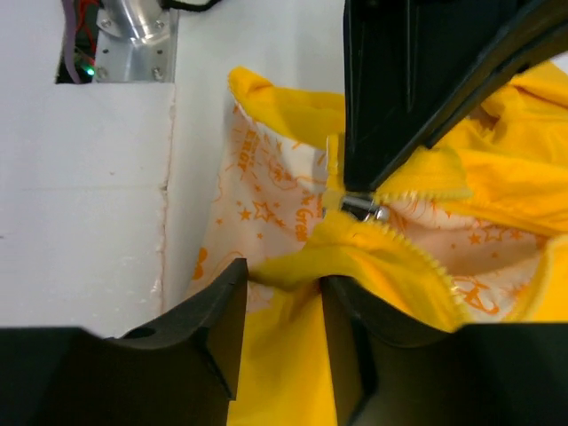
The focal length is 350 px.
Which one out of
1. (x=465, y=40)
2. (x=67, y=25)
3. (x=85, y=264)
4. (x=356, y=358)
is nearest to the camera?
(x=356, y=358)

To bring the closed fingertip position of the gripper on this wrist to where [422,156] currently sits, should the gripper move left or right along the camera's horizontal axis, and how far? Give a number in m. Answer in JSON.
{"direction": "right", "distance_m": 0.056}

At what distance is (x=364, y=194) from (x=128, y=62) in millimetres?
367

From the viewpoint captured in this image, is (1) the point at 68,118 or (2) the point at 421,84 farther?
(1) the point at 68,118

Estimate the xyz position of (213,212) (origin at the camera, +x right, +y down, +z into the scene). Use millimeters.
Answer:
(-78, -5, 353)

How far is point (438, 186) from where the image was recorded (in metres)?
0.140

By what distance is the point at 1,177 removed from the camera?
1.136ft

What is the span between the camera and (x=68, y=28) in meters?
0.391

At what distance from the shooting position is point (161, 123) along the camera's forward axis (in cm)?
37.7

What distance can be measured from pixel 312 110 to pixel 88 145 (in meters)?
0.238

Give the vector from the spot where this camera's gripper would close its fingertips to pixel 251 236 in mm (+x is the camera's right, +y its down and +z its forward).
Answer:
(-35, -3, 195)

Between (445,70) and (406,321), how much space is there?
94 millimetres

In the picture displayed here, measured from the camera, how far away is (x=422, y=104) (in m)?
0.129

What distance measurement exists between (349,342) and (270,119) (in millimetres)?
268

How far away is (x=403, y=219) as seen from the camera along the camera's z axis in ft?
1.143

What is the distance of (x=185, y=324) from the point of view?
0.081 m

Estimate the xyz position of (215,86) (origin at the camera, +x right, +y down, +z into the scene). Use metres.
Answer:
(-0.086, -0.150, 0.398)

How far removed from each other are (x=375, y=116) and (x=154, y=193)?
0.909ft

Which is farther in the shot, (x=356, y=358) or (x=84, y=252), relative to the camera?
(x=84, y=252)

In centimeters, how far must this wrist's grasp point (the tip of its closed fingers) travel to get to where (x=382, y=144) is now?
6.4

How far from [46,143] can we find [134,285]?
0.594ft

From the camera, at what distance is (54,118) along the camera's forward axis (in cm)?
36.9

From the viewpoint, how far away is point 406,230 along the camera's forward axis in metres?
0.348

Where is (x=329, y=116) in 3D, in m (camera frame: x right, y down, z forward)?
(0.037, -0.096, 0.331)

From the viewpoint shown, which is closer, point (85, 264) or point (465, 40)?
point (465, 40)

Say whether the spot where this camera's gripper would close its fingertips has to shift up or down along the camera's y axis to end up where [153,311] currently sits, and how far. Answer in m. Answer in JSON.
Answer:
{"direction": "down", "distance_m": 0.066}

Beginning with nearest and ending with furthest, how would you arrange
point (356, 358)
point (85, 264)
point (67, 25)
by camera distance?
1. point (356, 358)
2. point (85, 264)
3. point (67, 25)
